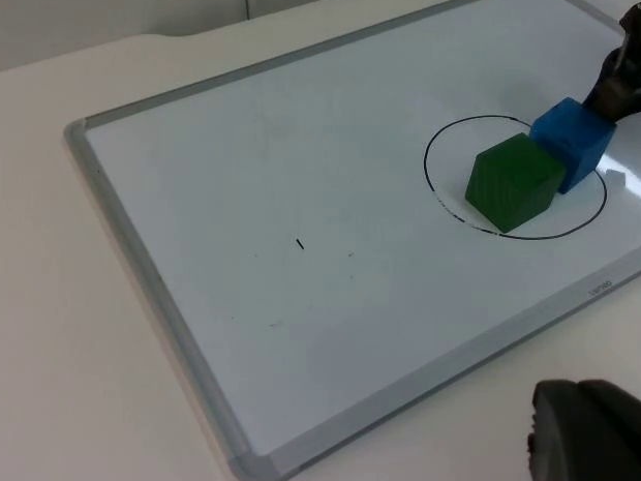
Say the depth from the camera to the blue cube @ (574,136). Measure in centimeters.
50.6
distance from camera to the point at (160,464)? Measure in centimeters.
38.8
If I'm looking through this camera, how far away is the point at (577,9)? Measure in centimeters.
74.1
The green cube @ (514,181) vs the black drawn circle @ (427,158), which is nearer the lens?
green cube
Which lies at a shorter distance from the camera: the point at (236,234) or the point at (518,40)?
point at (236,234)
